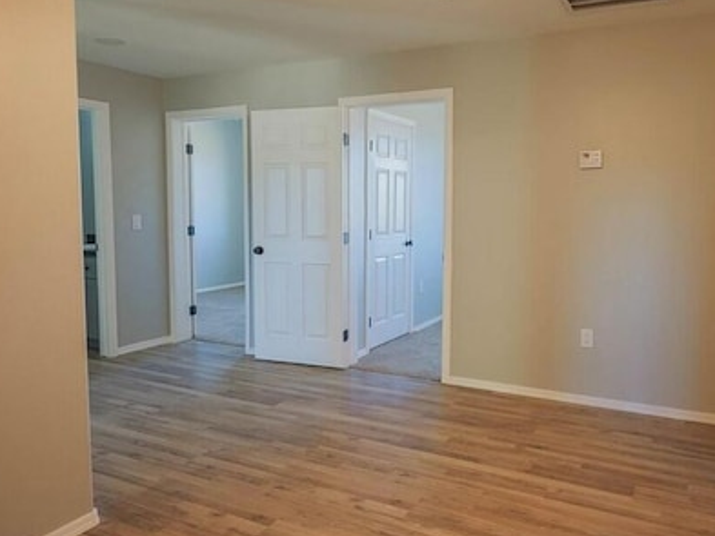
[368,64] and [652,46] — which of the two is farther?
[368,64]

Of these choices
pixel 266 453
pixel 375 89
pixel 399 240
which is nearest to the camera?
pixel 266 453

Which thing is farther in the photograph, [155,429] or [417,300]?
[417,300]

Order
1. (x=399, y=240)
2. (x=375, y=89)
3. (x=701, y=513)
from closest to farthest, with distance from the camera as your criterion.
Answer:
(x=701, y=513) → (x=375, y=89) → (x=399, y=240)

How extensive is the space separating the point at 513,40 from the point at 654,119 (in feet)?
3.36

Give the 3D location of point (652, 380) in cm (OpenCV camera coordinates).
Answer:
(183, 70, 338)

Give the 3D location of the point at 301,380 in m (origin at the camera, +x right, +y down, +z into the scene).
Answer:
(-0.40, 0.83, 4.28)

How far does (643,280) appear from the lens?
3343 millimetres

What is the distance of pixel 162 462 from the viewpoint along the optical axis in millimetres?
2960

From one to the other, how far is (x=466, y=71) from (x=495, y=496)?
2.70 meters

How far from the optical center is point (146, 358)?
4912 millimetres

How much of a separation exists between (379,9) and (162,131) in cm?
283

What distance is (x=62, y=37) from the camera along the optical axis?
213cm

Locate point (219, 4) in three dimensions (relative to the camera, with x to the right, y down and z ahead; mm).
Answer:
(-750, -1456, 3203)

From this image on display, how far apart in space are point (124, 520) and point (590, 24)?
3.53 meters

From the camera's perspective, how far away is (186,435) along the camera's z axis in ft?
10.8

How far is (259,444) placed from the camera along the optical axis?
315 cm

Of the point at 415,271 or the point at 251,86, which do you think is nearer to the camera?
the point at 251,86

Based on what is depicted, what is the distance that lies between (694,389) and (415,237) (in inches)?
119

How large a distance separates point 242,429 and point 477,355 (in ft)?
5.40

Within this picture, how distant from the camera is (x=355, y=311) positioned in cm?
465

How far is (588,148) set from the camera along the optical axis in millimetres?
3433

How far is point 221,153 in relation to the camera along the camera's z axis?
885 cm
